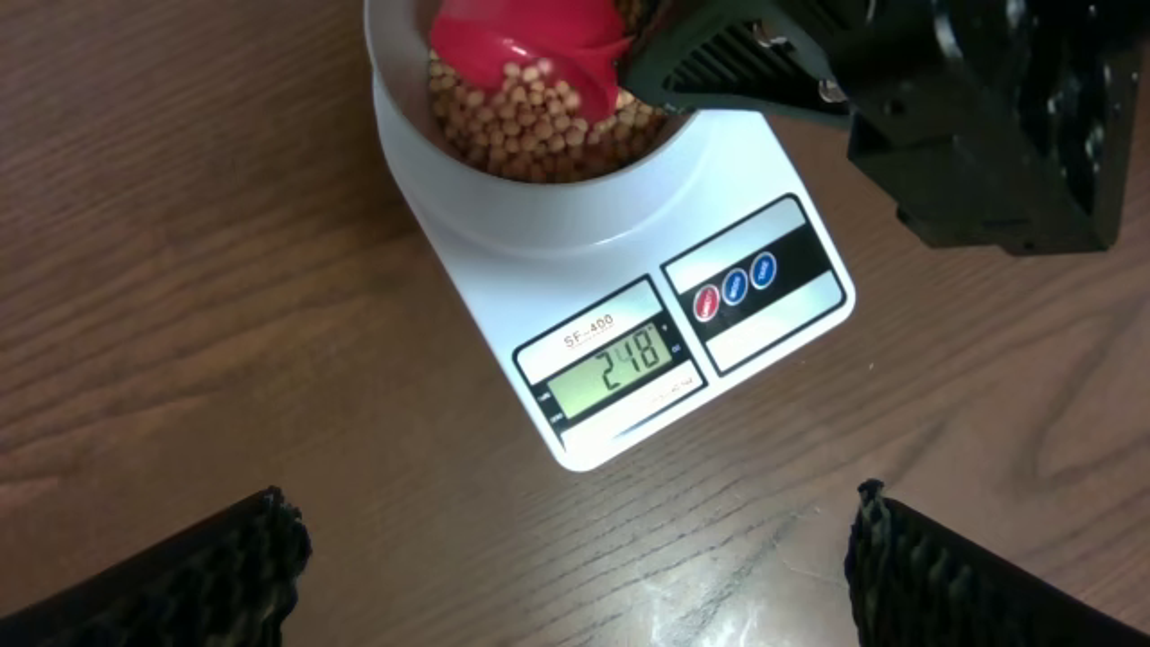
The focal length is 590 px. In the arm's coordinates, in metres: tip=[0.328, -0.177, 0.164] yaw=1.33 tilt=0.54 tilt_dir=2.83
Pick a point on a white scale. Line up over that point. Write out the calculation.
White scale: at (480, 286)
Spot straight below the gripper: (560, 435)
Error right in the image ≈ -0.034 m
Error up in the image ≈ 0.063 m
Image right, in the arm's axes = (cos(yaw), sin(yaw)) = (cos(1.33), sin(1.33)) = (0.238, 0.971)
Image up, in the arm's axes = (-sin(yaw), cos(yaw)) = (-0.971, 0.238)
Move = error right × image right + error up × image up = -0.034 × (0.238, 0.971) + 0.063 × (-0.971, 0.238) = (-0.069, -0.018) m
New position = tip + move = (0.328, -0.177) + (-0.069, -0.018) = (0.259, -0.195) m
Distance to move = √((-0.069)² + (-0.018)²) = 0.071 m
Already lined up (within 0.02 m)? 0.071 ≥ 0.02, so no
